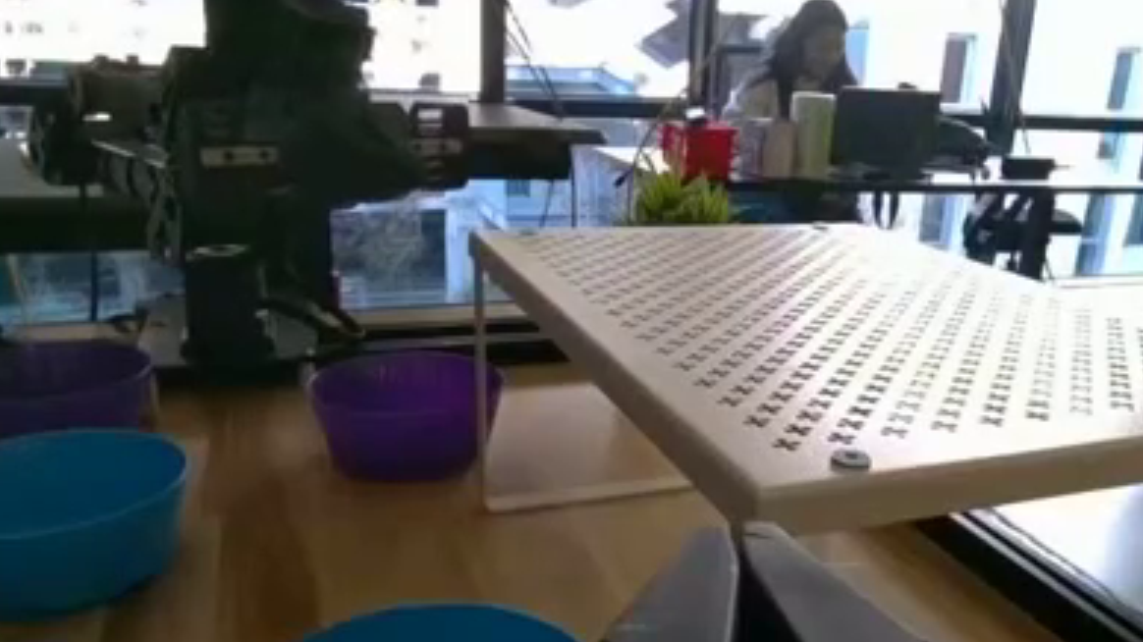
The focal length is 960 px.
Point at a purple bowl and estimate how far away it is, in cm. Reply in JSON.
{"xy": [402, 416], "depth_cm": 53.3}
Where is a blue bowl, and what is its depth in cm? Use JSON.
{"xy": [66, 496], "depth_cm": 48.0}
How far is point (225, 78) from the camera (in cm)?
56.7
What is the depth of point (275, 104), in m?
0.545
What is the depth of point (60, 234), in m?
1.095
